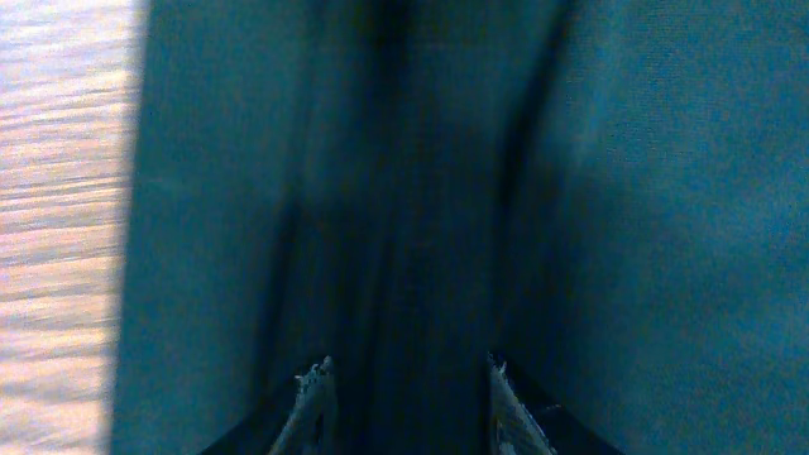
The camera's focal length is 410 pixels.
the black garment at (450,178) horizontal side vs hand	right
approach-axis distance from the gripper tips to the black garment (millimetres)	33
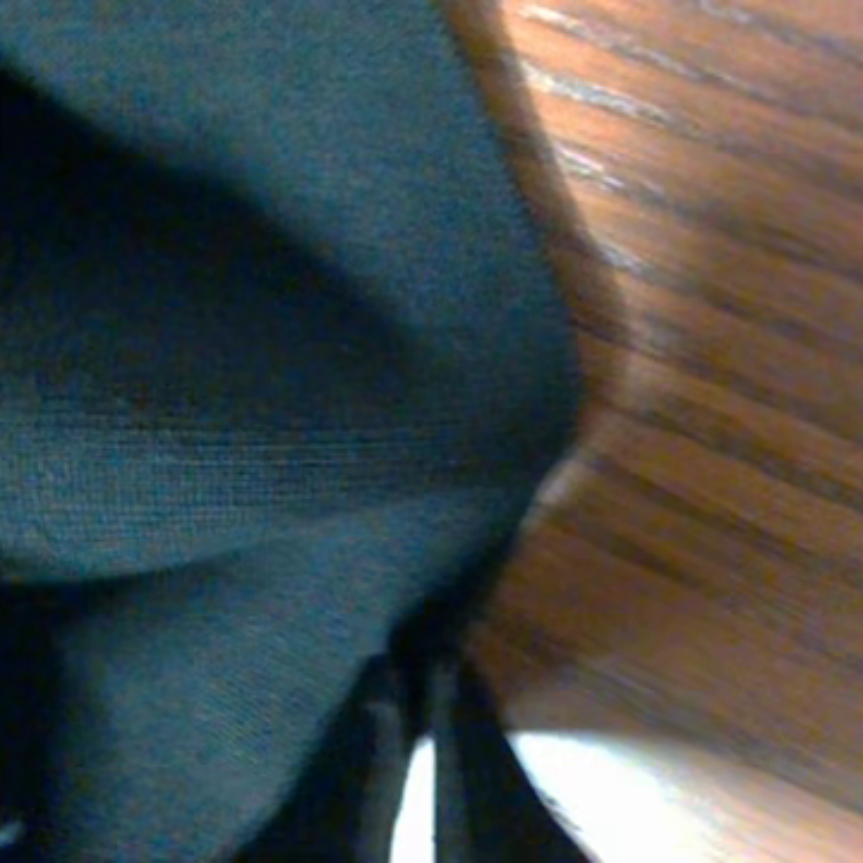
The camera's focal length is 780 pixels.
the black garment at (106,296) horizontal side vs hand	left
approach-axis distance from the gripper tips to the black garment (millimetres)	20
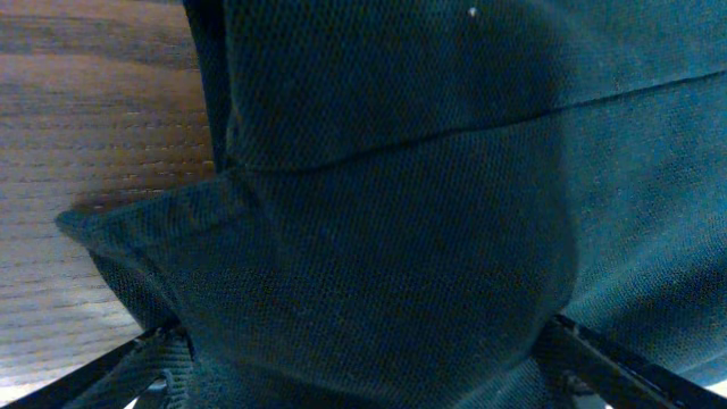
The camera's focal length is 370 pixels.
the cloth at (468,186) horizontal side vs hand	right
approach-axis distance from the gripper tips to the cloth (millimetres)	10
